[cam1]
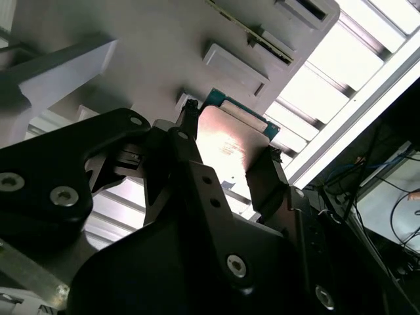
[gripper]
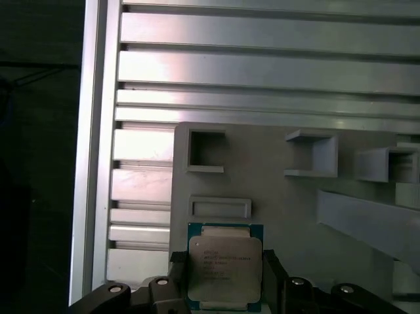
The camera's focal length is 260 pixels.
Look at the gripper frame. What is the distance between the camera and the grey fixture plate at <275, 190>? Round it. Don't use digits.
twenty-five centimetres
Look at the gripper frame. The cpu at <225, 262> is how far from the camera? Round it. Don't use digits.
fifteen centimetres
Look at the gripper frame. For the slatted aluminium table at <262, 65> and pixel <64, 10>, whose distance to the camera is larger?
pixel <64, 10>
